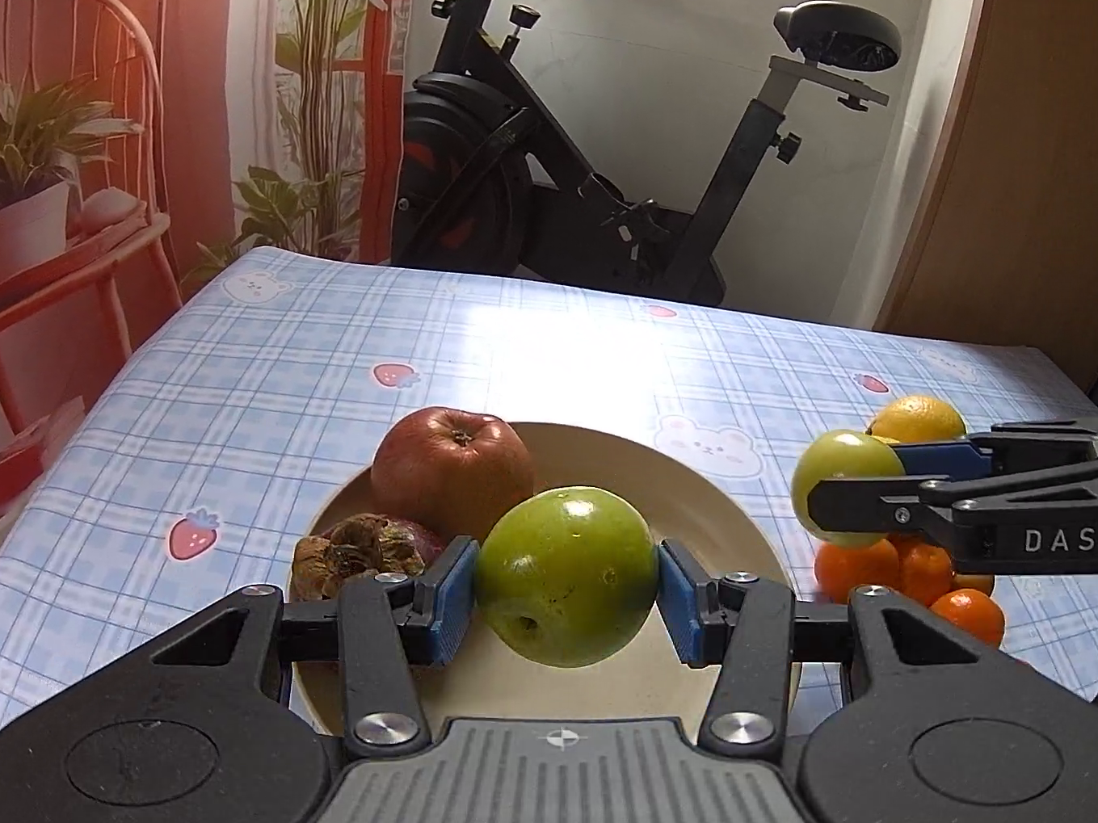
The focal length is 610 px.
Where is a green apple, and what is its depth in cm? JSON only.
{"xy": [565, 576], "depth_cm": 12.8}
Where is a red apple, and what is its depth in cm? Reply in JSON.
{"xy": [448, 471], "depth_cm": 21.9}
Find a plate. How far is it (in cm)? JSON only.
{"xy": [645, 678], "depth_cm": 21.5}
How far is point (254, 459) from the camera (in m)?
0.281
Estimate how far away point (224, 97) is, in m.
0.653
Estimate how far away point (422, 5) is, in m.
1.193
